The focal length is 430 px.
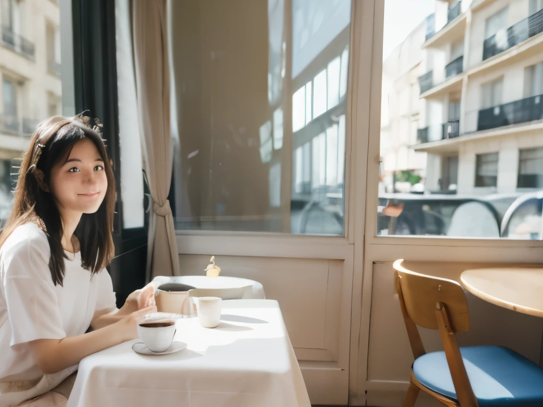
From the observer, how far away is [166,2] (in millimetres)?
2254

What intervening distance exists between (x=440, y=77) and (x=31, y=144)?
193 centimetres

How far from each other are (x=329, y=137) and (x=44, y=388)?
170cm

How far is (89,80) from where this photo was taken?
1.95 meters

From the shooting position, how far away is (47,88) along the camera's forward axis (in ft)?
5.72

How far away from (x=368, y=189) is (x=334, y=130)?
1.17 ft

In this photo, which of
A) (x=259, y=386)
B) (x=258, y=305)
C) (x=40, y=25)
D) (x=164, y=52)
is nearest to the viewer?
(x=259, y=386)

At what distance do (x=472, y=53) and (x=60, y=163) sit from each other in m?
2.04

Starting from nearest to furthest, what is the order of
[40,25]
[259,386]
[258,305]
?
[259,386] → [258,305] → [40,25]

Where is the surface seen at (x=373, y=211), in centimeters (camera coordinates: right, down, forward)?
(53, 4, 223)

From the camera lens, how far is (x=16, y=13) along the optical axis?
1590 mm

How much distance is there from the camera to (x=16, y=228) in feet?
3.47

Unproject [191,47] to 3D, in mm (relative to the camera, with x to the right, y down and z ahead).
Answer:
(-418, -822, 2342)

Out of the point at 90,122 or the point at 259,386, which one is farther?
the point at 90,122

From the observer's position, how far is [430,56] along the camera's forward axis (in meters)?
2.25

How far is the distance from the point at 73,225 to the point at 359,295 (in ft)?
4.95

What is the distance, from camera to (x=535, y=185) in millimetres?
2206

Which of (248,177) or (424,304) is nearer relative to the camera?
(424,304)

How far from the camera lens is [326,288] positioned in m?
2.25

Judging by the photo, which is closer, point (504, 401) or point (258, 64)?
point (504, 401)

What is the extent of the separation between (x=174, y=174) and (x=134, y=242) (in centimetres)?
46

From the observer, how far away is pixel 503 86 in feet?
7.21

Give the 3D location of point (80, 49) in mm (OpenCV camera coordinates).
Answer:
(-811, -655, 1913)
